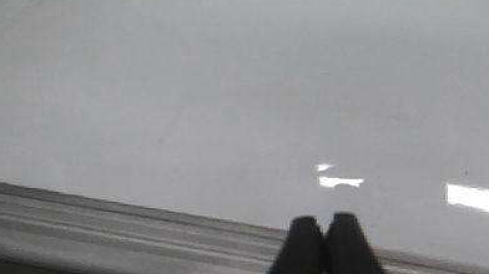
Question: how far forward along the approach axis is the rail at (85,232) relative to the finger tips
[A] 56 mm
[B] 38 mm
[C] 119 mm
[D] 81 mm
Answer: B

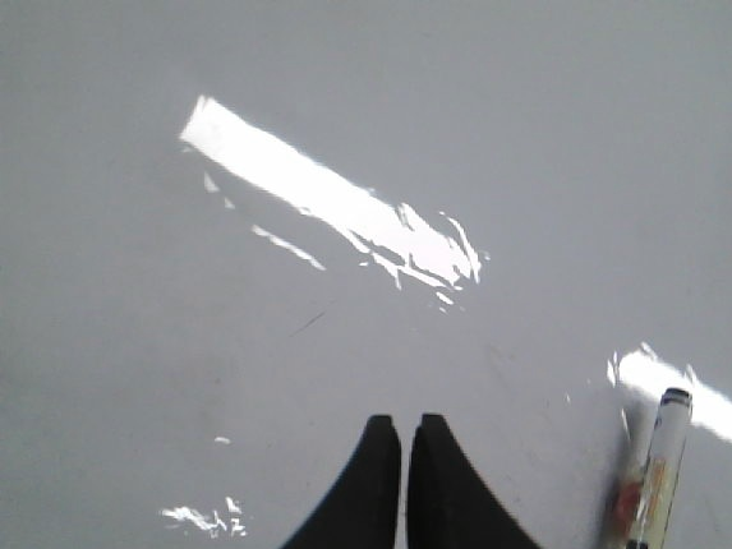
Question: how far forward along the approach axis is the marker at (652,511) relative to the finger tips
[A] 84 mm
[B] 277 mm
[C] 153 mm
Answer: C

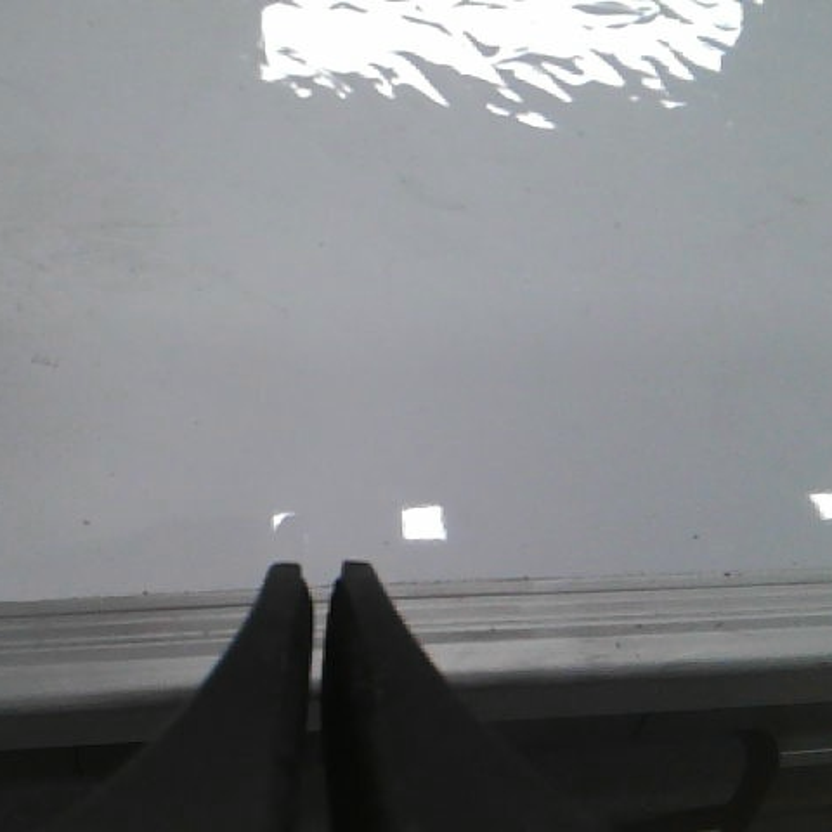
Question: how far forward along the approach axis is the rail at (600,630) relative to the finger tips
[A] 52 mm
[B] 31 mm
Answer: A

